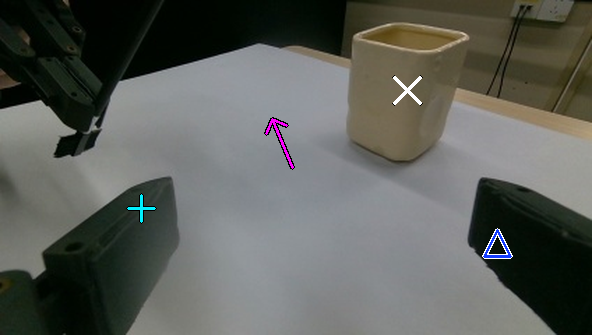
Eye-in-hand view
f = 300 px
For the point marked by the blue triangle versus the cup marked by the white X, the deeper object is the cup marked by the white X.
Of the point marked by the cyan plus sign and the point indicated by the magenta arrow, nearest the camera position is the point marked by the cyan plus sign.
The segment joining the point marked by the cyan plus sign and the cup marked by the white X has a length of 9.0 inches.
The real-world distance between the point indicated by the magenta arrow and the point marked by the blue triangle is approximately 12.7 inches.
